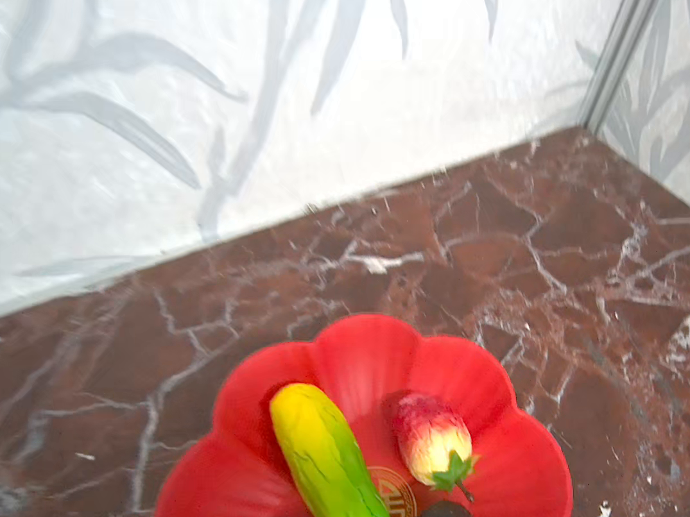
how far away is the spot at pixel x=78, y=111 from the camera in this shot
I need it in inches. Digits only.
15.6
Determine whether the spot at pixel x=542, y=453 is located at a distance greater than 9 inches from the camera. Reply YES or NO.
YES
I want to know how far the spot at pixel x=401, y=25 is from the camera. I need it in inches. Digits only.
18.4
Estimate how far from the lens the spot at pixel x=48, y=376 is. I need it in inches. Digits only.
15.2
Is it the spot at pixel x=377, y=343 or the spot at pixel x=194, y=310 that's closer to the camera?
spot at pixel x=377, y=343
